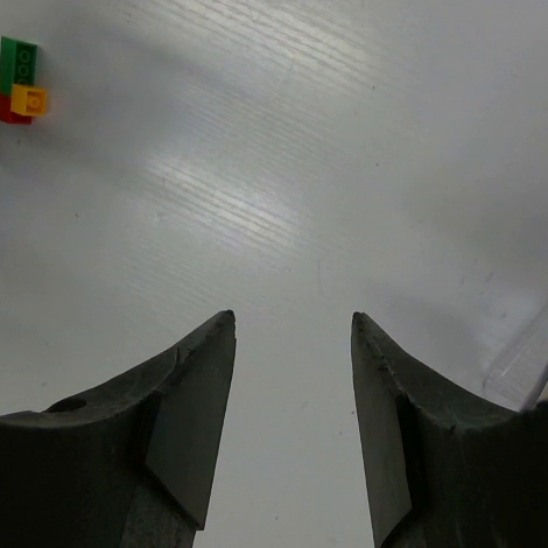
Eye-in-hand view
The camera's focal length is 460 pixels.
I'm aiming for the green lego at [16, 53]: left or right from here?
left

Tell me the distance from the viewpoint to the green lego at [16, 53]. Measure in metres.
0.262

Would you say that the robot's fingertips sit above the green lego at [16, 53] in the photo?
no

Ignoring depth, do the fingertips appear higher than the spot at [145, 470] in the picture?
yes

